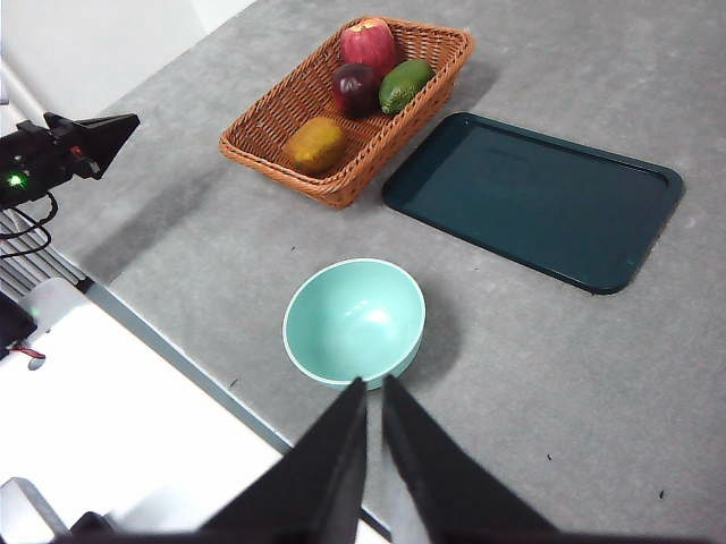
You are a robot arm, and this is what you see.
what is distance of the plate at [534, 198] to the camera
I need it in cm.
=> 51.8
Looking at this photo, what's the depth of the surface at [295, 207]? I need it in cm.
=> 58.7
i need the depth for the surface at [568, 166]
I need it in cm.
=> 53.4
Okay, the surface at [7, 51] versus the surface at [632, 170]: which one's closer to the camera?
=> surface at [632, 170]
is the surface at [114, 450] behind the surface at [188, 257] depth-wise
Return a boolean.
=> False
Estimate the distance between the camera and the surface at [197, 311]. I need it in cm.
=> 52.5
